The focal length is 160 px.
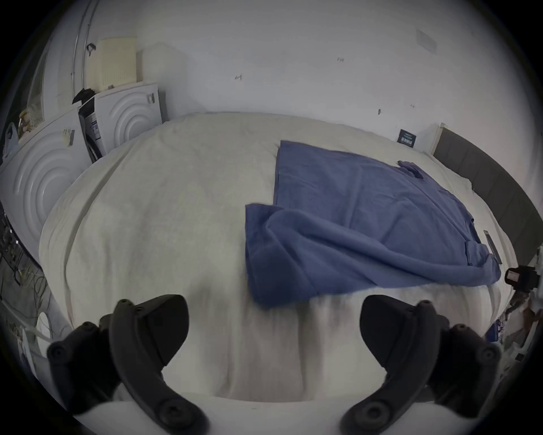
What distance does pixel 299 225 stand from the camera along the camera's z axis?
19.4cm

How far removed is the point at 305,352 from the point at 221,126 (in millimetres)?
685

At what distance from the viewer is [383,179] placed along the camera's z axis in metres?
0.318

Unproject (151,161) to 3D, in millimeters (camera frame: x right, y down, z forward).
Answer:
(-316, -147, 330)

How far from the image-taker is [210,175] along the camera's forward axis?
0.284 meters

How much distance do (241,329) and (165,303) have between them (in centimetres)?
8.4

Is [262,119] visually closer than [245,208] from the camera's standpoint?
No

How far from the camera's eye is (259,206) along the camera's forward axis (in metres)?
0.221

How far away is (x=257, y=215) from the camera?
212mm

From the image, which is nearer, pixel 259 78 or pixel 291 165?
pixel 291 165

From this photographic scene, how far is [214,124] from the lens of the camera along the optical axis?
57.8 centimetres

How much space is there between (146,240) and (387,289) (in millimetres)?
308

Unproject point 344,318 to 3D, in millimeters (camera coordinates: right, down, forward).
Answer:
(71, 98, 127)

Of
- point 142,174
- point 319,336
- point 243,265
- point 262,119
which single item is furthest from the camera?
point 262,119

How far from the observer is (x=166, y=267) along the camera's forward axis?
15.2 centimetres

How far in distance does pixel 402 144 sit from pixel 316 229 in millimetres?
1236

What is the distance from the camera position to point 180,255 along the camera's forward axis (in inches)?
6.49

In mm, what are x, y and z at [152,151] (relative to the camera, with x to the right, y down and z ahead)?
(-365, -203, 380)

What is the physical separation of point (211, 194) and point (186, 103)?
120.5cm

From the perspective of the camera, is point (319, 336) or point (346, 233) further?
point (346, 233)

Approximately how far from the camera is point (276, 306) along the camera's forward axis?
0.446ft

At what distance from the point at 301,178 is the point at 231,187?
0.410 feet

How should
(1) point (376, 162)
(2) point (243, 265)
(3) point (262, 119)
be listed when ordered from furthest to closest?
1. (3) point (262, 119)
2. (1) point (376, 162)
3. (2) point (243, 265)
